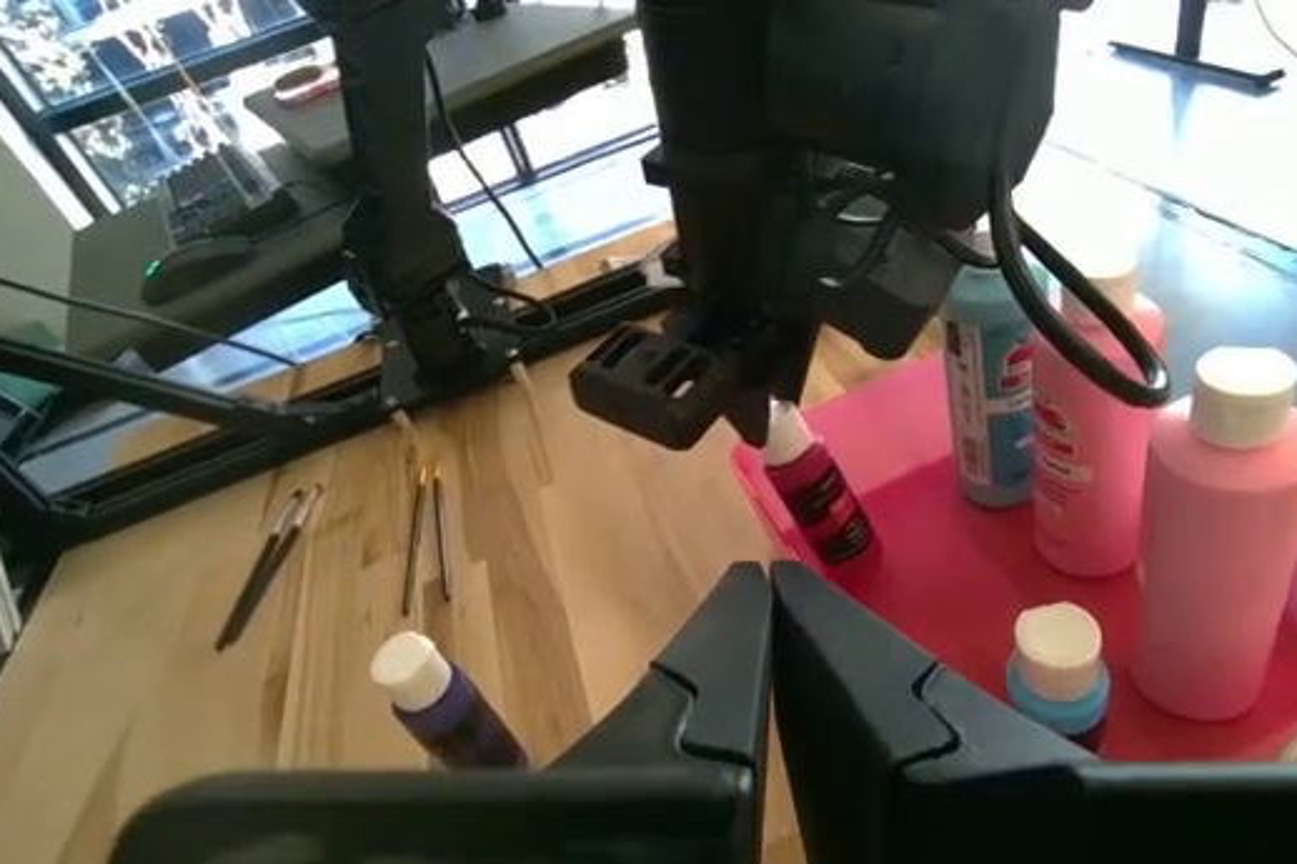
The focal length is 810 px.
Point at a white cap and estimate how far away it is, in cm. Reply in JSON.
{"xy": [1245, 389], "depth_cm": 24.0}
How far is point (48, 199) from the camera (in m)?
2.92
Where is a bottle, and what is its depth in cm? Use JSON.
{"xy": [1233, 447], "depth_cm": 25.1}
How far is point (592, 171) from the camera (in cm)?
360.2
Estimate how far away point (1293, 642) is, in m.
0.34
